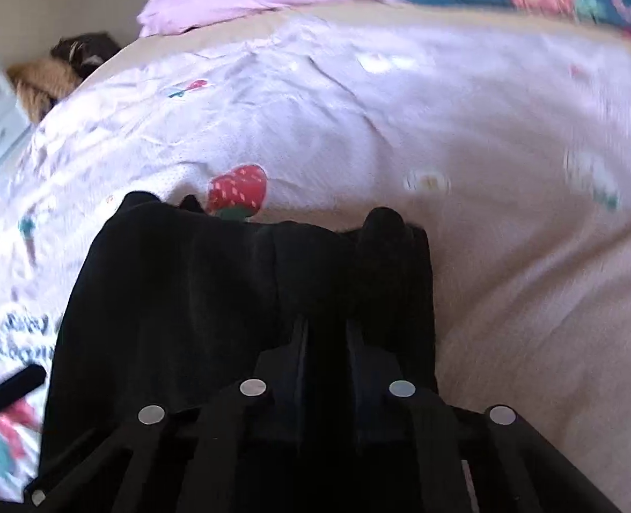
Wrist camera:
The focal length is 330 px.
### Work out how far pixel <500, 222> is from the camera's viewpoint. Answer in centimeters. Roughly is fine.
18 cm.

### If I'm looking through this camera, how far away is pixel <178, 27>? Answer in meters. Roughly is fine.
0.82 m.

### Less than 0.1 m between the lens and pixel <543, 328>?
No.

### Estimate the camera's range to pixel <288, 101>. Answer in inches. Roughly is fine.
13 in.

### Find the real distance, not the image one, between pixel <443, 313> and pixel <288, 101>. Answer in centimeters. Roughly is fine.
27 cm.

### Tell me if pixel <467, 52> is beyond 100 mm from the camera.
Yes.

